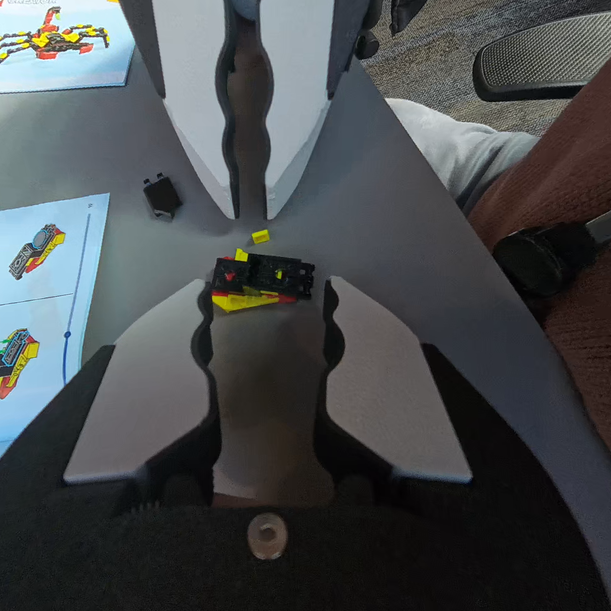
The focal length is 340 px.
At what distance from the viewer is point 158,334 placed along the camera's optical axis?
9.1 cm

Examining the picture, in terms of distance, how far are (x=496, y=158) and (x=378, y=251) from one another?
8.42 inches

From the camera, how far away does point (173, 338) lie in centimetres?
9.0

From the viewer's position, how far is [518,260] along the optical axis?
15.9cm

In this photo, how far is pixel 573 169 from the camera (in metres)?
0.148

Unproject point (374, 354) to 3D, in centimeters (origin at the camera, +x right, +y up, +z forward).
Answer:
(1.7, -1.3, 9.1)

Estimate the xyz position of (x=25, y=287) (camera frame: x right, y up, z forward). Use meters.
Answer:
(-0.142, 0.010, 0.154)

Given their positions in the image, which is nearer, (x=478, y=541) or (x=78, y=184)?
(x=478, y=541)

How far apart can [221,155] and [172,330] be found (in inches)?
3.37

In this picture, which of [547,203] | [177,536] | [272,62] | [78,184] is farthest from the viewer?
[78,184]

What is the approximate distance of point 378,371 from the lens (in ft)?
0.282

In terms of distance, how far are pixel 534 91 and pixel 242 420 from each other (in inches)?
15.81

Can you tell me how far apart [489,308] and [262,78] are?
7.26 inches

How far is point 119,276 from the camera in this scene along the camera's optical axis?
0.547 ft

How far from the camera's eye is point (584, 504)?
138mm

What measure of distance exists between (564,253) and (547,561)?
0.123 meters

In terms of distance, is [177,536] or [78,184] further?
[78,184]

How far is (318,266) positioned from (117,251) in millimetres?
108

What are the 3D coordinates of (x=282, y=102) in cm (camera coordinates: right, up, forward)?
(-1.0, 8.1, 13.2)

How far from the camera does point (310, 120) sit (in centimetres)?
13.6

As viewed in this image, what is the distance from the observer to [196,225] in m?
0.175

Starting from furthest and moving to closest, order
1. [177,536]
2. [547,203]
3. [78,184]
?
[78,184] > [547,203] > [177,536]
